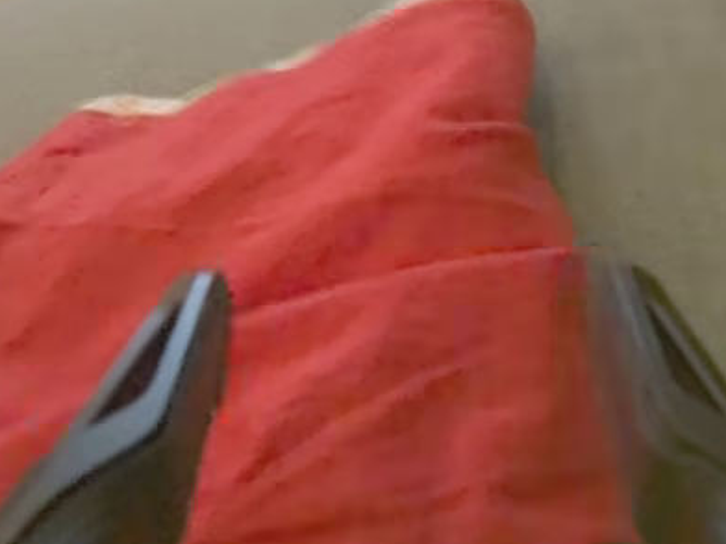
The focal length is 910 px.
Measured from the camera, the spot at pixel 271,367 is 0.163m away.
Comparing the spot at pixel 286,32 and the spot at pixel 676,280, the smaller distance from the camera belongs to the spot at pixel 676,280.
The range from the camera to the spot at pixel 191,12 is 0.343m.
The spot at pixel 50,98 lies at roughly 0.353m from the camera.
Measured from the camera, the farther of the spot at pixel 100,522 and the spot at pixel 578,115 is the spot at pixel 578,115.
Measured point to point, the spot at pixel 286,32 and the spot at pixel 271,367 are 0.172m apart.
